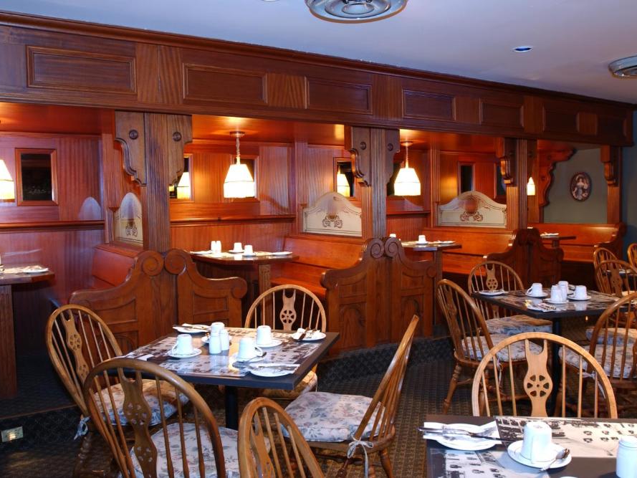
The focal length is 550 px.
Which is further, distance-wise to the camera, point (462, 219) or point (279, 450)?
point (462, 219)

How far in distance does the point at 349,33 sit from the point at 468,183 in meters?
5.52

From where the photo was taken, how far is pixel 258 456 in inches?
51.7

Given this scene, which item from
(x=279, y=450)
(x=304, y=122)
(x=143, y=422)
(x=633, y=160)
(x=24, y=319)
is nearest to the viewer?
(x=143, y=422)

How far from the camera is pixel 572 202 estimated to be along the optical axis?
32.2 feet

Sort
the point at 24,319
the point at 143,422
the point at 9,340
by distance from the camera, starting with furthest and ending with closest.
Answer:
the point at 24,319 → the point at 9,340 → the point at 143,422

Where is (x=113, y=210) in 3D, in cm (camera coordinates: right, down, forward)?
(-213, -30, 577)

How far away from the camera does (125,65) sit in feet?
12.3

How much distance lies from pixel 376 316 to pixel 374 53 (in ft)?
7.28

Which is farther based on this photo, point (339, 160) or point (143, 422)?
point (339, 160)

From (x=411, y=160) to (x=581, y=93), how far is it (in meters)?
2.68

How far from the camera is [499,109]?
5644mm

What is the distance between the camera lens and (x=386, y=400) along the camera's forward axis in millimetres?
2278

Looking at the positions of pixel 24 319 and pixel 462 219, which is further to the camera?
pixel 462 219

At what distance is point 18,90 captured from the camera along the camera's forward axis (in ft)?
11.2

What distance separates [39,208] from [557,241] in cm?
565

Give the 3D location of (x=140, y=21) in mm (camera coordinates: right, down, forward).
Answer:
(-1159, -1417, 3625)

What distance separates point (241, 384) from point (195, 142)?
500 centimetres

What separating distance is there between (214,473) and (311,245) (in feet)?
13.8

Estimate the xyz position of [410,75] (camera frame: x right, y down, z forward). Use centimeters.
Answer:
(83, -147, 498)

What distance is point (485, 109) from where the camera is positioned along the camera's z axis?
553 cm

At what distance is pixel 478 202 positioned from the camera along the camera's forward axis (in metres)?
7.01

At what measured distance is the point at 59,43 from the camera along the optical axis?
11.6ft
